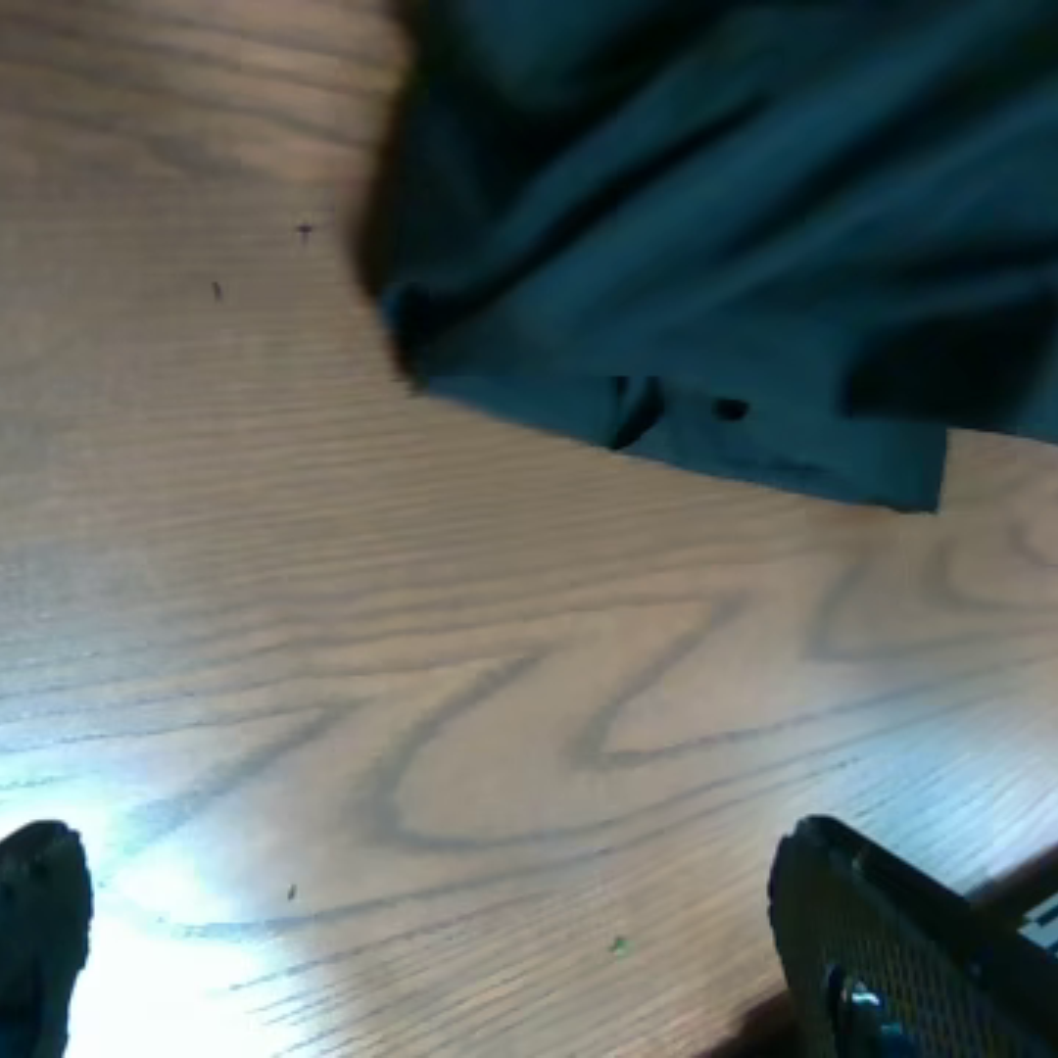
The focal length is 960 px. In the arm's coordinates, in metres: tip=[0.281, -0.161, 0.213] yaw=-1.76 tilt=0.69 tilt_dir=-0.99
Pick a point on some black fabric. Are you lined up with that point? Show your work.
Black fabric: pixel (792, 233)
Going straight down, the gripper lands at: (57, 639)
Error right in the image ≈ 0.216 m
Error up in the image ≈ 0.136 m
Image right, in the arm's axes = (cos(yaw), sin(yaw)) = (cos(-1.76), sin(-1.76)) = (-0.188, -0.982)
Image up, in the arm's axes = (-sin(yaw), cos(yaw)) = (0.982, -0.188)
Move = error right × image right + error up × image up = 0.216 × (-0.188, -0.982) + 0.136 × (0.982, -0.188) = (0.093, -0.238) m
Target = tip + move = (0.281, -0.161) + (0.093, -0.238) = (0.374, -0.399) m
Length of the move = √(0.093² + (-0.238)²) = 0.256 m
Lined up (within 0.02 m)? 0.256 ≥ 0.02, so no
